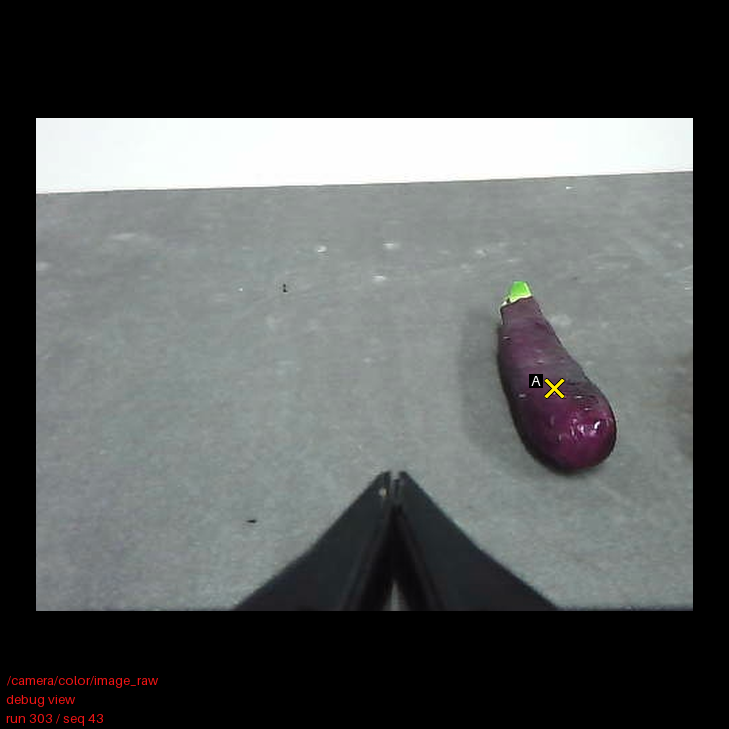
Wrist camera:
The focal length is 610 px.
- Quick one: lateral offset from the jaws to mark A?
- 8.0 centimeters right
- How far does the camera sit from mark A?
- 30.4 centimeters
